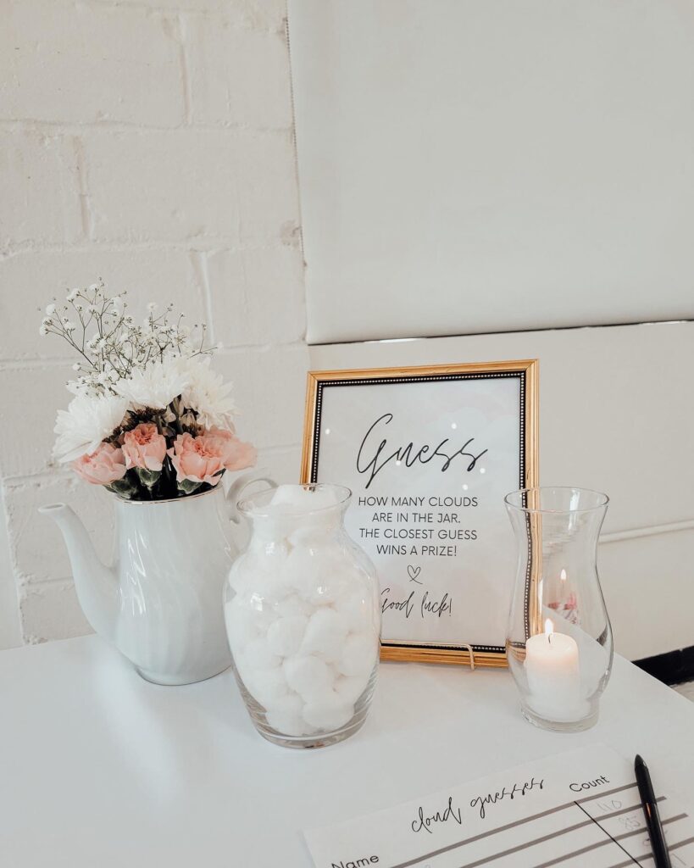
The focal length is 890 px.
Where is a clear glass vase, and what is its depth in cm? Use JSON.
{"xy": [302, 618], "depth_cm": 68.8}
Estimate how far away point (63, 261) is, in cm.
103.0
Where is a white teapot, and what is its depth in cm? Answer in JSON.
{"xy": [160, 581], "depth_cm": 79.2}
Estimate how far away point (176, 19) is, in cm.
103.0
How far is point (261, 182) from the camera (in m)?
1.10
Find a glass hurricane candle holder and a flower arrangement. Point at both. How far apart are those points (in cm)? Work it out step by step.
Glass hurricane candle holder: at (558, 608), depth ≈ 73.1 cm
Flower arrangement: at (141, 401), depth ≈ 75.6 cm
Gap in the image plane ≈ 39.0 cm
Depth gap = 75.6 - 73.1 = 2.5 cm
Total distance = √(gap in the image plane² + depth gap²) = √(39.0² + 2.5²) = 39.1 cm
